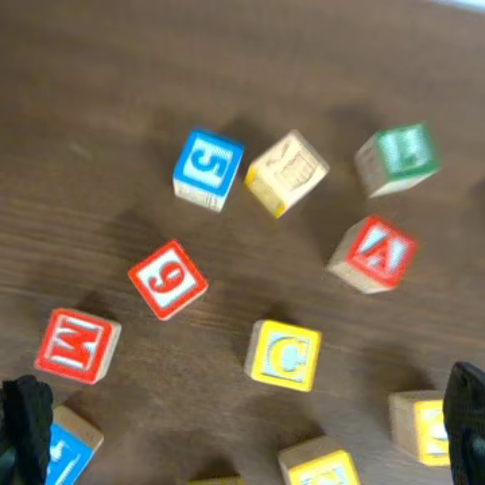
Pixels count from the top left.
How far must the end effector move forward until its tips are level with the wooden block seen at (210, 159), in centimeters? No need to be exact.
Approx. 16 centimeters

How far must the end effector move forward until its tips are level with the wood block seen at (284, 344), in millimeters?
Approx. 107 millimeters

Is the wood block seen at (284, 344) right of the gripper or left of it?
Right

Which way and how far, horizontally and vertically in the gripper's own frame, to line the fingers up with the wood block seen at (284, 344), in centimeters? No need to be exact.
Right by 3 centimeters, down by 7 centimeters

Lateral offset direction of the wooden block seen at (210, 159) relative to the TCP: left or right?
Left

